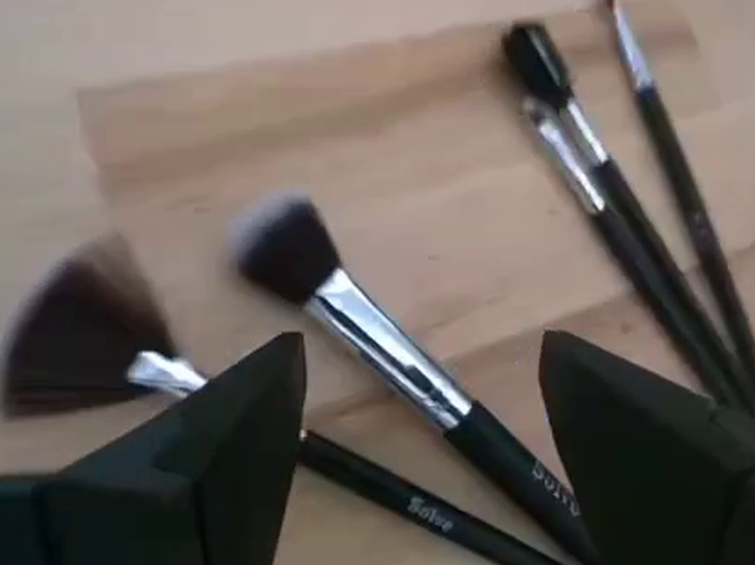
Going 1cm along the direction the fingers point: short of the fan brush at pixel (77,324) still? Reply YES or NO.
YES.
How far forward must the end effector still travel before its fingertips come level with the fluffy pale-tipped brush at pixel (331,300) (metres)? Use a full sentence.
The forward distance from the fingertips along the gripper's axis to the fluffy pale-tipped brush at pixel (331,300) is 0.037m.
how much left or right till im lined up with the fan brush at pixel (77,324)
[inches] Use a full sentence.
The lateral offset of the fan brush at pixel (77,324) from the gripper fingertips is 3.0in left.
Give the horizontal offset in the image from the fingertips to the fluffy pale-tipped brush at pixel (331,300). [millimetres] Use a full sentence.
The arm's lateral step to align the jaws with the fluffy pale-tipped brush at pixel (331,300) is 21mm left.
